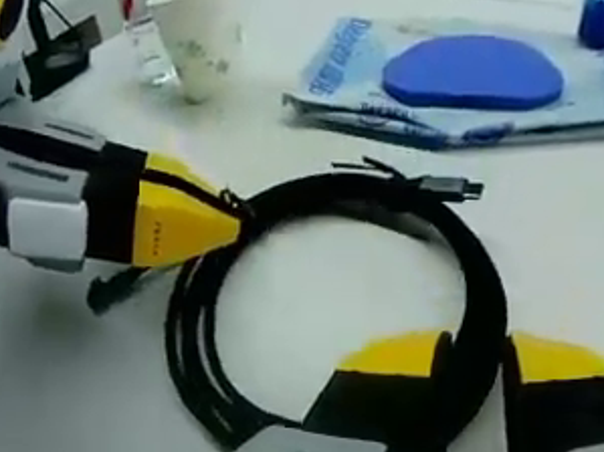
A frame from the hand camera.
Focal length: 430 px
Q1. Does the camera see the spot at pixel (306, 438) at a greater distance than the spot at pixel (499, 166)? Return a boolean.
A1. False

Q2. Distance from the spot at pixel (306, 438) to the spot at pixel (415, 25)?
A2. Approx. 30.0 cm.

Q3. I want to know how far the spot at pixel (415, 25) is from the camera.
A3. Approx. 28.8 cm.

